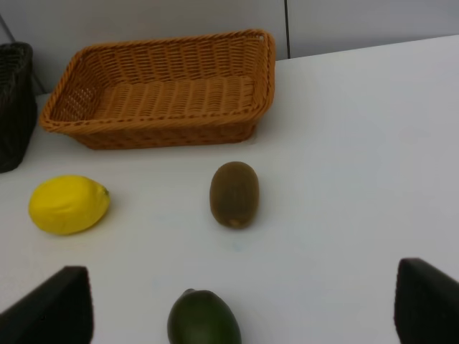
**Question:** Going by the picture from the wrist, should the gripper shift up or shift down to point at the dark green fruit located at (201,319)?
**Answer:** It's down.

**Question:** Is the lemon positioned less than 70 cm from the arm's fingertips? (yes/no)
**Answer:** Yes

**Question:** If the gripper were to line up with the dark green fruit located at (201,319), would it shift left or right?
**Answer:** The answer is left.

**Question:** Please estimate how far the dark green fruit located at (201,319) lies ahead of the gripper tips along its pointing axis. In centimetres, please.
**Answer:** Approximately 17.5 cm.

